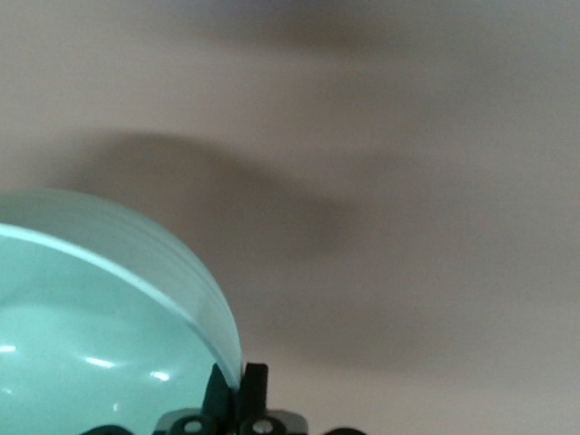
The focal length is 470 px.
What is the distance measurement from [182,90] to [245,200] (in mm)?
58

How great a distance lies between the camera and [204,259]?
241 mm

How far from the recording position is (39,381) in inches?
7.30

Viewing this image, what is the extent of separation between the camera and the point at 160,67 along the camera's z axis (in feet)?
0.63

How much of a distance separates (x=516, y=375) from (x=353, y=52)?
205mm

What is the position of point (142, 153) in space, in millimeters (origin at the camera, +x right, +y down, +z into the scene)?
(-67, -29, 212)

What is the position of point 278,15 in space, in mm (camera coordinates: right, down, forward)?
(-4, -77, 179)

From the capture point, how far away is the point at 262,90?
194 mm

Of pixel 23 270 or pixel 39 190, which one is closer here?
pixel 39 190

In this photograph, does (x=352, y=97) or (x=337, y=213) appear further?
(x=337, y=213)

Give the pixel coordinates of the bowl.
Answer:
(51, 327)

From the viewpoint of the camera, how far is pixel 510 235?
0.22 metres

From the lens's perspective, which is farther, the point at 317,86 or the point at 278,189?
the point at 278,189

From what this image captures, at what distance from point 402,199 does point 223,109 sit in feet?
0.29

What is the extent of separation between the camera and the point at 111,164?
21.6 centimetres

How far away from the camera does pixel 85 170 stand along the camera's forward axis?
0.22 metres

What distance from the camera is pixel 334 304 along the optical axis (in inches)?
9.89

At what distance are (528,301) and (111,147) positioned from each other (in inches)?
8.61
